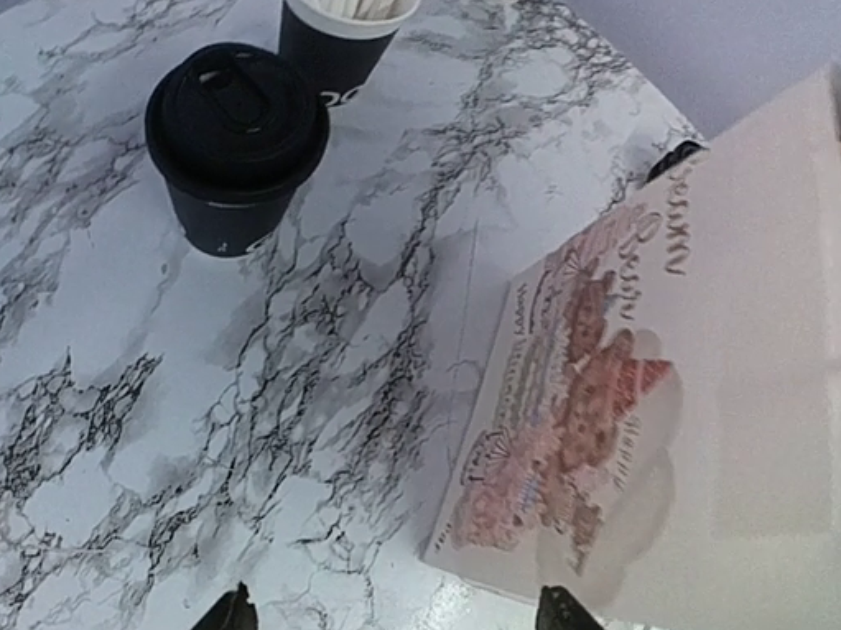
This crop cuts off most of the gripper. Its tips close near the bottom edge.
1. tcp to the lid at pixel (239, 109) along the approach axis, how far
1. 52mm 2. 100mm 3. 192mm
3
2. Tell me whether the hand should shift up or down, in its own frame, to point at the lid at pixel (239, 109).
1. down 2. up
2
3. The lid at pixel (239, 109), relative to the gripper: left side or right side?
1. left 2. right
1
